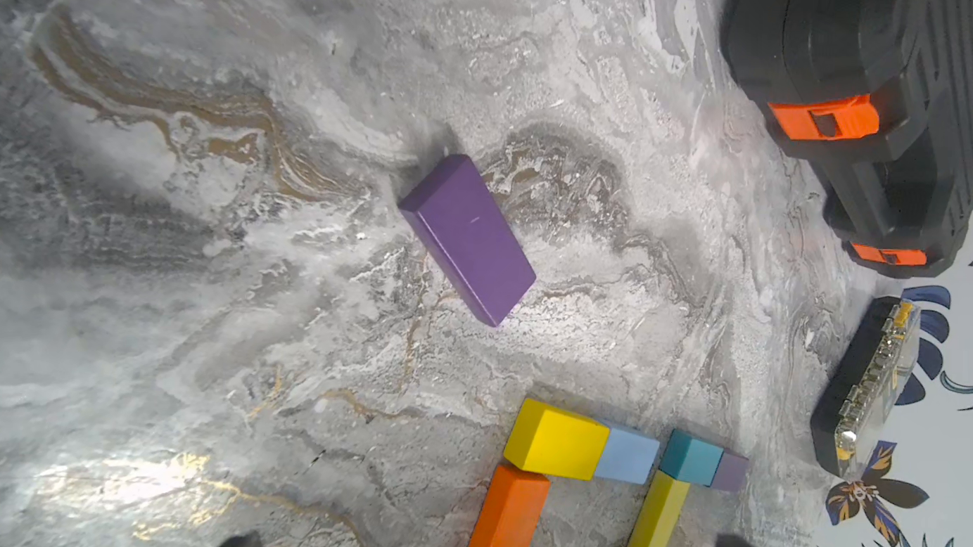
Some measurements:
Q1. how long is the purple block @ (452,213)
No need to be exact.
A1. 6 centimetres

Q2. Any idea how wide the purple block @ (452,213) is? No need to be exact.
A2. 3 centimetres

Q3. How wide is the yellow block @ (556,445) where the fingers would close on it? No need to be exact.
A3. 3 centimetres

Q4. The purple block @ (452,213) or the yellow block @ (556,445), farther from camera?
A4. The yellow block

